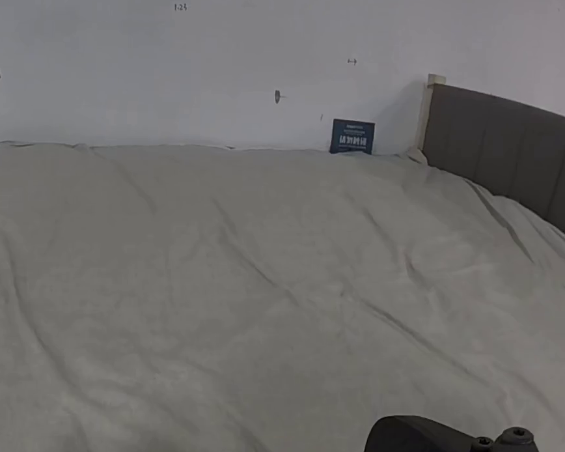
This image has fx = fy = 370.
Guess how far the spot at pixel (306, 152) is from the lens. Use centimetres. ~123.1 cm.
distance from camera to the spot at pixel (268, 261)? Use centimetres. ~53.7 cm.
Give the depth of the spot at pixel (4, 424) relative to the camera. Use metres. ~0.213 m.
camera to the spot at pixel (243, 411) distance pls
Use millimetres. ~302 mm.
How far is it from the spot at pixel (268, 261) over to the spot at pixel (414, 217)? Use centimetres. ~40.7 cm.
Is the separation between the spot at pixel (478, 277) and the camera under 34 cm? No.
